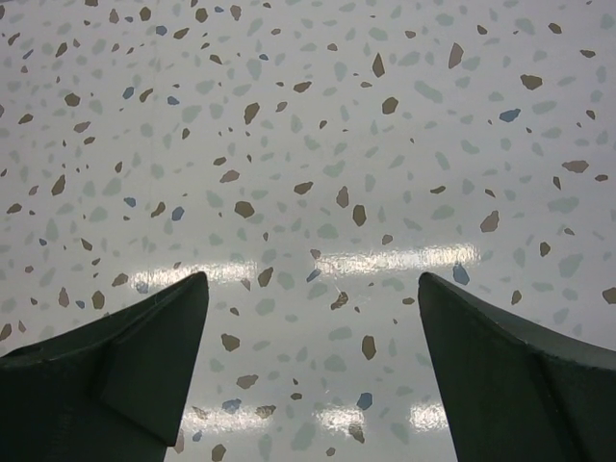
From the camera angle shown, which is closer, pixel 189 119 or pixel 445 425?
pixel 445 425

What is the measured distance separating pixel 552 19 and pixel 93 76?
0.49 metres

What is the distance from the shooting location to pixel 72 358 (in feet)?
0.23

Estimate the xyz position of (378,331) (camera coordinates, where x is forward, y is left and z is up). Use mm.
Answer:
(333, -55, -83)

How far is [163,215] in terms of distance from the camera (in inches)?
15.19

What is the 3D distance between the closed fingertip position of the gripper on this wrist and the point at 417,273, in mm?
209

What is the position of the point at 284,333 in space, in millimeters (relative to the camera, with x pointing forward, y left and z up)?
(346, 29, -88)

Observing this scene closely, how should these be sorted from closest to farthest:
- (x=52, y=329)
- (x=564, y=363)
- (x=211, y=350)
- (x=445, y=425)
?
(x=564, y=363), (x=445, y=425), (x=211, y=350), (x=52, y=329)

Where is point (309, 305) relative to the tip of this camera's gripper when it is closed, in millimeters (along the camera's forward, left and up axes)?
(197, 4, -45)

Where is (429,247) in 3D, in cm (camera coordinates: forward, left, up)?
(33.9, -10.2, -1.0)

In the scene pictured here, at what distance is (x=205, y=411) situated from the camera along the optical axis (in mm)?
345

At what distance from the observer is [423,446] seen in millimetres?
312

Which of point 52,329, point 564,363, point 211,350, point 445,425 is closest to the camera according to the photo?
point 564,363

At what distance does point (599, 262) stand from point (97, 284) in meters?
0.47

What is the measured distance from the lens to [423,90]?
1.194ft

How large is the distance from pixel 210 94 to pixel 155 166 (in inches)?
3.75

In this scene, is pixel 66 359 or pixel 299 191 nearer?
pixel 66 359

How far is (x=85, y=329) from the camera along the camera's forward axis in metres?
0.09

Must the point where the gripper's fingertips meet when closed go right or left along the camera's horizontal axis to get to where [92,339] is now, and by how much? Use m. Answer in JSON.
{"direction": "left", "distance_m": 0.048}

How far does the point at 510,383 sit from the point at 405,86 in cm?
34.2

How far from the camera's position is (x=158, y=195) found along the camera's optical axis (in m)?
0.39

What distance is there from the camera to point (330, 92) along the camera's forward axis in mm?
379

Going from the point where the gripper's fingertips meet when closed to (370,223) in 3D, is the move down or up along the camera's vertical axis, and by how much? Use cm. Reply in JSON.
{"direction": "up", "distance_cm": 3.0}

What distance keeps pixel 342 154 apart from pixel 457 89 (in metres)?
0.13

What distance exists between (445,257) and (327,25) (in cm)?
26.6

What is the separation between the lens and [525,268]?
1.059ft
